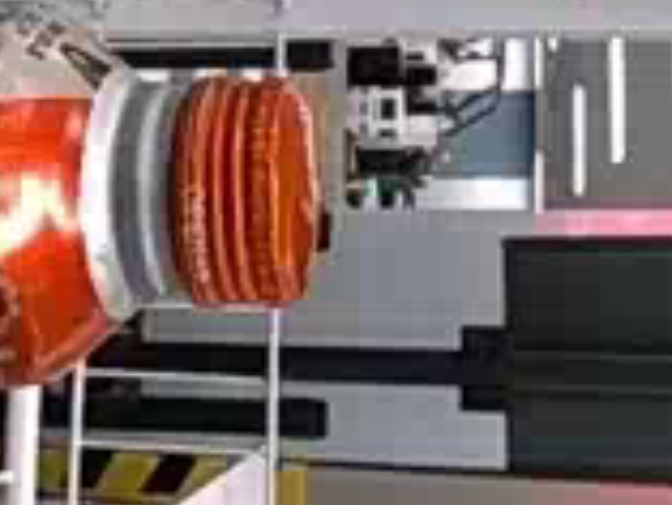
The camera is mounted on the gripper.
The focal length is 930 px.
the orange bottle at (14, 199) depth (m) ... 0.14
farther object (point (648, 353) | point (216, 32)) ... point (648, 353)
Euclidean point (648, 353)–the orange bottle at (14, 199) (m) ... 1.20
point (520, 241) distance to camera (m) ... 1.34
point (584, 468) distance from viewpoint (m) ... 1.29
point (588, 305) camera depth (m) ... 1.28
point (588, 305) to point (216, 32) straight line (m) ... 1.00
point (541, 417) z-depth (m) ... 1.27
